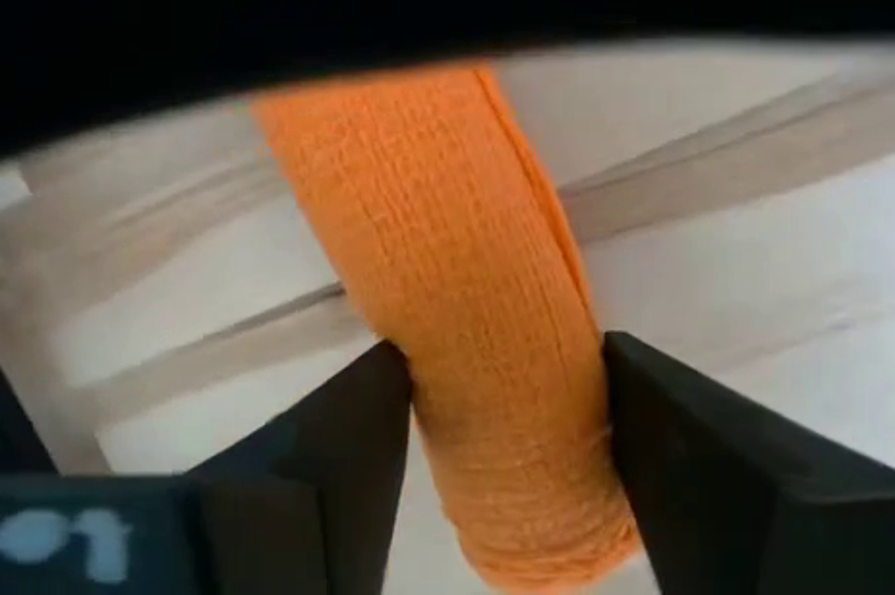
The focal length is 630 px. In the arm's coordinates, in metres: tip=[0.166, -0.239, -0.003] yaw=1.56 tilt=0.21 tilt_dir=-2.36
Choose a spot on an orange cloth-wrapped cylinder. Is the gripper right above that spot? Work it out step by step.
Orange cloth-wrapped cylinder: at (451, 286)
Where the gripper would land: (513, 361)
Offset right in the image ≈ -0.008 m
Offset up in the image ≈ 0.017 m
Image right, in the arm's axes = (cos(yaw), sin(yaw)) = (cos(1.56), sin(1.56)) = (0.011, 1.000)
Image up, in the arm's axes = (-sin(yaw), cos(yaw)) = (-1.000, 0.011)
Move = offset right × image right + offset up × image up = -0.008 × (0.011, 1.000) + 0.017 × (-1.000, 0.011) = (-0.017, -0.008) m
Goal = tip + move = (0.166, -0.239) + (-0.017, -0.008) = (0.149, -0.247) m
Length of the move = √((-0.017)² + (-0.008)²) = 0.019 m
Lined up (within 0.02 m)? 0.019 < 0.02, so yes
